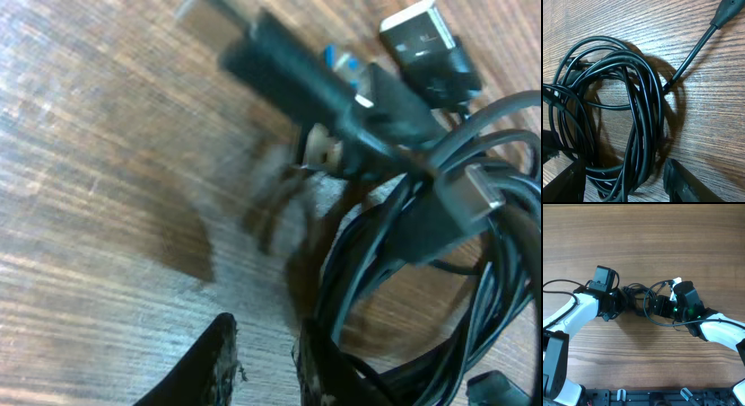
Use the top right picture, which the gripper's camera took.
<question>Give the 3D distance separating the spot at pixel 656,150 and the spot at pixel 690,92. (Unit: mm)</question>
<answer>The direct distance between the spot at pixel 656,150 and the spot at pixel 690,92 works out to 43 millimetres.</answer>
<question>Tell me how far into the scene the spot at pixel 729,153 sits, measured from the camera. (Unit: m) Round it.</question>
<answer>The spot at pixel 729,153 is at a depth of 0.10 metres.</answer>
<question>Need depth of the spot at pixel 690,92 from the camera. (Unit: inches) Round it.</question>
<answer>The z-distance from the camera to the spot at pixel 690,92 is 4 inches.</answer>
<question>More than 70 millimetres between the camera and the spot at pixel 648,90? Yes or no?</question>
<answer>yes</answer>
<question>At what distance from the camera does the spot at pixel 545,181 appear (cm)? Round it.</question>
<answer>Seen from the camera, the spot at pixel 545,181 lies at a depth of 23 centimetres.</answer>
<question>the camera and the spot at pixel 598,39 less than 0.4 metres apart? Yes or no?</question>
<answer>yes</answer>
